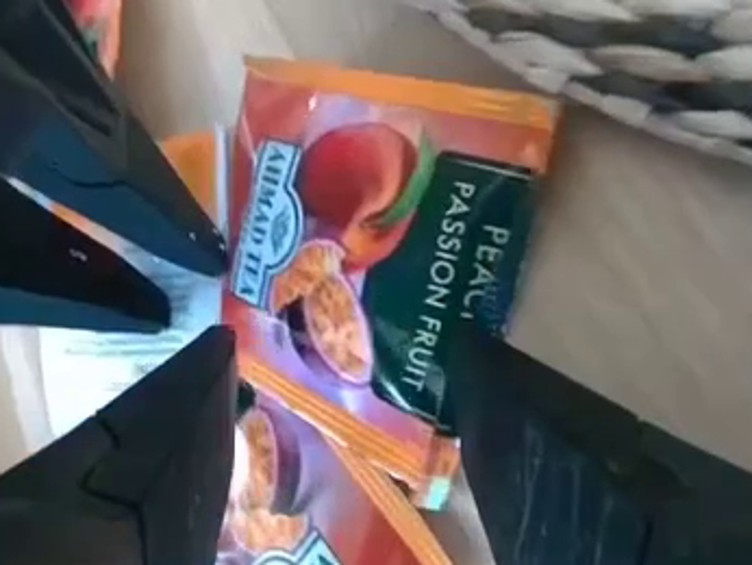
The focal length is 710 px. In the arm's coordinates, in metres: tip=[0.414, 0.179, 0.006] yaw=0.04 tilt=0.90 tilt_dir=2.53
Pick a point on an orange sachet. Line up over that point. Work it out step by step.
Orange sachet: at (385, 274)
Going straight down, the gripper lands at: (393, 371)
Error right in the image ~ 0.000 m
Error up in the image ~ 0.016 m
Image right, in the arm's axes = (cos(yaw), sin(yaw)) = (cos(0.04), sin(0.04)) = (0.999, 0.040)
Image up, in the arm's axes = (-sin(yaw), cos(yaw)) = (-0.040, 0.999)
Move = error right * image right + error up * image up = 0.000 * (0.999, 0.040) + 0.016 * (-0.040, 0.999) = (-0.001, 0.016) m
Target = tip + move = (0.414, 0.179) + (-0.001, 0.016) = (0.413, 0.195) m
Distance to move = sqrt((-0.001)**2 + 0.016**2) = 0.016 m
Already lined up (within 0.02 m)? 0.016 < 0.02, so yes
